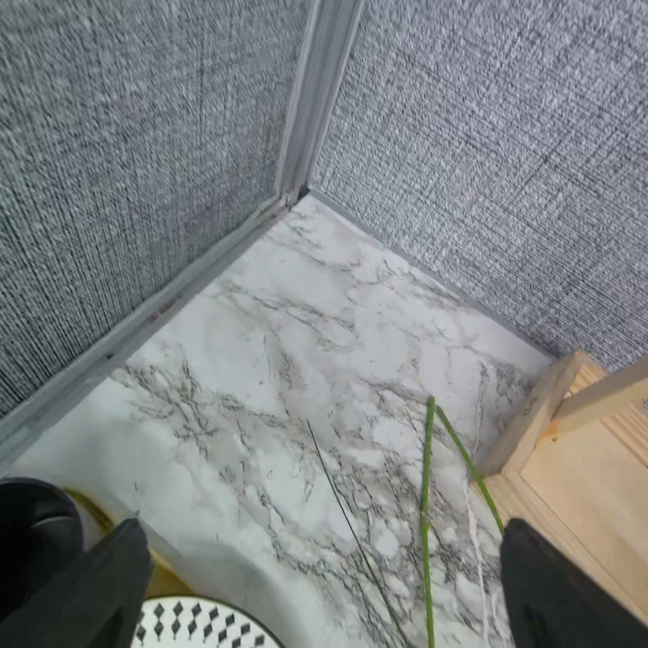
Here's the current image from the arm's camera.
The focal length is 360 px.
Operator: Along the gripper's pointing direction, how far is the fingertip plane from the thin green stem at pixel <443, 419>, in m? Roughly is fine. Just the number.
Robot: 0.26
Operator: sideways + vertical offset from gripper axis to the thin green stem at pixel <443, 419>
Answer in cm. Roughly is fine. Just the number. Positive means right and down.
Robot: (14, 18)
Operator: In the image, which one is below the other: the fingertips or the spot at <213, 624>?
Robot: the spot at <213, 624>
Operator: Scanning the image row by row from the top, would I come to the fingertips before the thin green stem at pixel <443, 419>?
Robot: no
